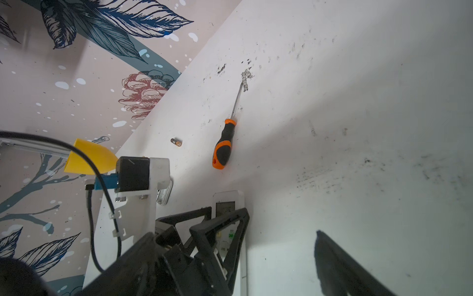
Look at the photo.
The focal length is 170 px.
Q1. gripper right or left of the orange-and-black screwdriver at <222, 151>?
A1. right

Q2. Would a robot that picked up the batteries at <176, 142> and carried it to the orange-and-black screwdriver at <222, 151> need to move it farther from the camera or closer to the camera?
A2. closer

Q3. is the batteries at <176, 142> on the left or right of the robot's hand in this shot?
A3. left

